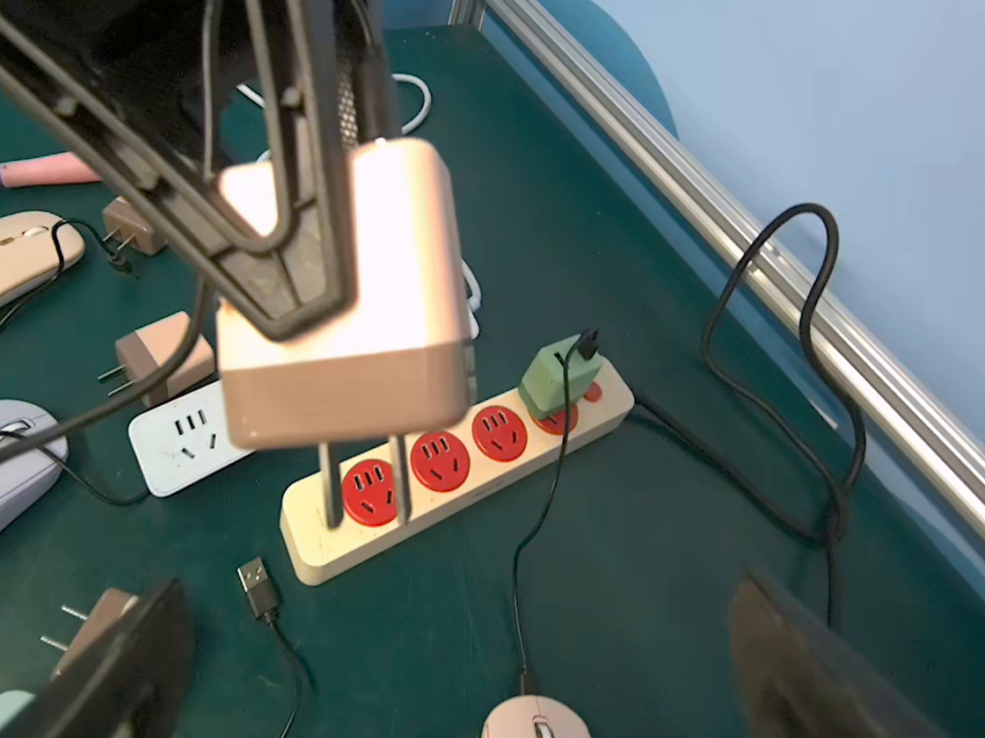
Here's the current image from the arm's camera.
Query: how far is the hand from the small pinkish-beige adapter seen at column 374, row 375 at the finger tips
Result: 0.041 m.
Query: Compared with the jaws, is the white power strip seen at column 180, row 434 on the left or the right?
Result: Left.
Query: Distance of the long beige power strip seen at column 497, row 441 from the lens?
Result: 0.383 m.
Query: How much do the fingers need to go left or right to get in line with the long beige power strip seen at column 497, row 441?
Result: 0.025 m to the right.
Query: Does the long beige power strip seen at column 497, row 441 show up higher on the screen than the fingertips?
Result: Yes.
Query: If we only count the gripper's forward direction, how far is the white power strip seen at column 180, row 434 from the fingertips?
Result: 0.207 m.
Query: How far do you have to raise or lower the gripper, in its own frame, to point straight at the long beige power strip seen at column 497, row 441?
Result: 0.168 m down.
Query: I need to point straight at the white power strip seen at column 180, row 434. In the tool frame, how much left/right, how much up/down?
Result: 0.161 m to the left; 0.136 m down.
